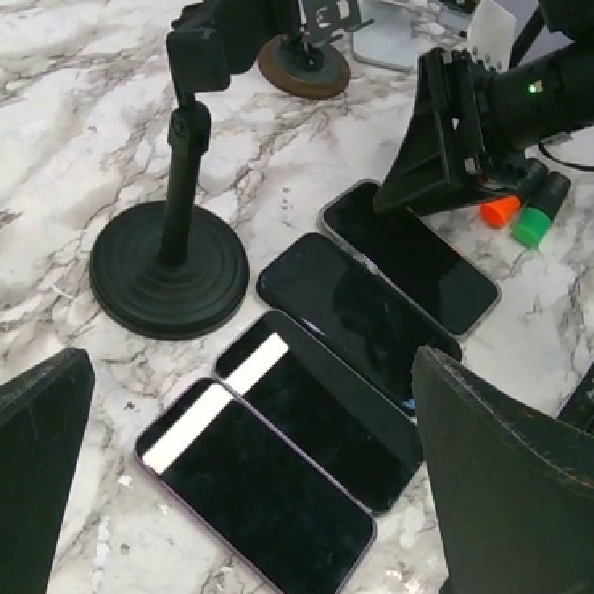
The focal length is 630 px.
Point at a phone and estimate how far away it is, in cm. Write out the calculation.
Position in the image: (227, 464)
Opposite edges: (165, 412), (348, 575)
Size in pixels = √((348 − 165)² + (575 − 412)²) = 245 px
Actual size ≈ 14.4 cm
Depth = focal length × actual size ÷ size in pixels = 630 × 14.4 ÷ 245 = 37.0 cm
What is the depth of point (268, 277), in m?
0.460
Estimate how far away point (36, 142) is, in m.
0.494
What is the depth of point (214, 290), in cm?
43.8
